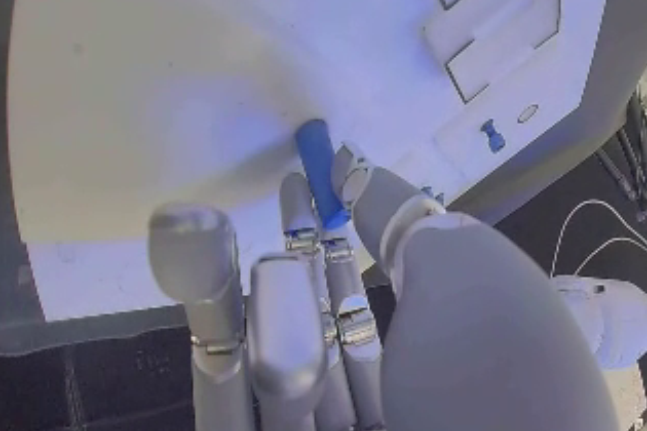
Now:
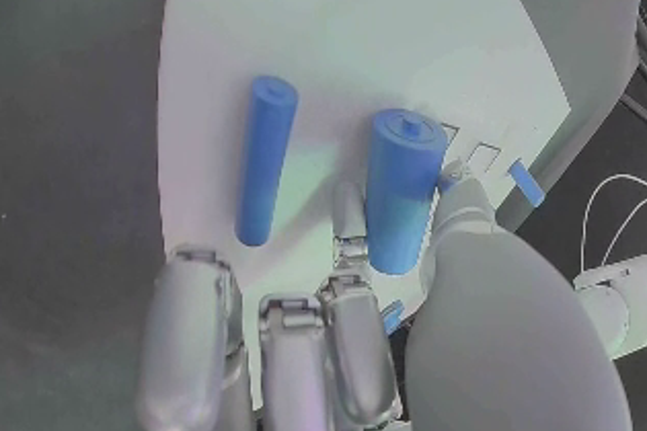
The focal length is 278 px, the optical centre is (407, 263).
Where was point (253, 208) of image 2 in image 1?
moved
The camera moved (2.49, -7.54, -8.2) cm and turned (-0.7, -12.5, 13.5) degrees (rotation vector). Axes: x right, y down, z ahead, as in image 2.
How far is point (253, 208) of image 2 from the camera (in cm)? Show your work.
Match in image 1: it moved, so can't triangulate
Depth by eye ≈ 8.3 cm
